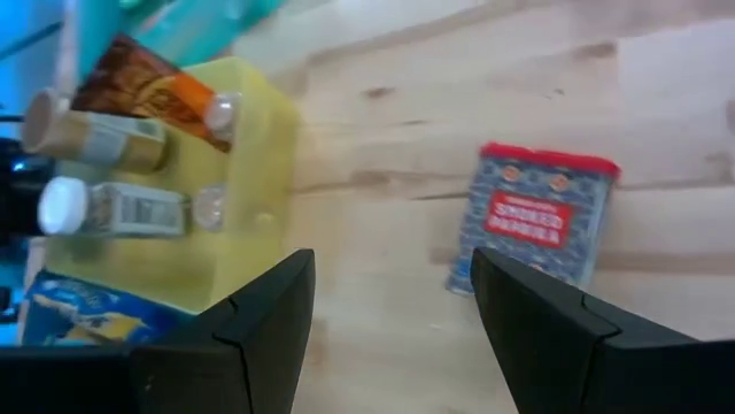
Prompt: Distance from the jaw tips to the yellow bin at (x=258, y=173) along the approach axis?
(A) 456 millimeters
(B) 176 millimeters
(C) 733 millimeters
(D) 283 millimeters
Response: (B)

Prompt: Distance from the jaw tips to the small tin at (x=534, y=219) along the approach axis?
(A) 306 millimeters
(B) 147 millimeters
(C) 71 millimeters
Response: (C)

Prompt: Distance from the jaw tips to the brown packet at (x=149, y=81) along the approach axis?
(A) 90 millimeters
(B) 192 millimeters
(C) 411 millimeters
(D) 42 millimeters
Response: (B)

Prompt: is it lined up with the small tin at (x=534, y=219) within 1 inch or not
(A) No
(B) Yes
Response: (A)

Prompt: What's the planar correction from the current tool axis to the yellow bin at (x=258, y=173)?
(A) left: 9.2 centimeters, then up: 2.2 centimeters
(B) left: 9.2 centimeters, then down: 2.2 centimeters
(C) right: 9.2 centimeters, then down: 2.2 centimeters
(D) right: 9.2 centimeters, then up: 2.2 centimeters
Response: (B)

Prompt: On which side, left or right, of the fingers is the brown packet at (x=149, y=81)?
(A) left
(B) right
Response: (A)

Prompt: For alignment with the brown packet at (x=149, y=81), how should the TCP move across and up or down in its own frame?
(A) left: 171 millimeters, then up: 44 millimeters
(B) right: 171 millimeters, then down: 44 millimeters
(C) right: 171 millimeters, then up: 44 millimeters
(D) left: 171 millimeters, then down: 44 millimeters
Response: (A)

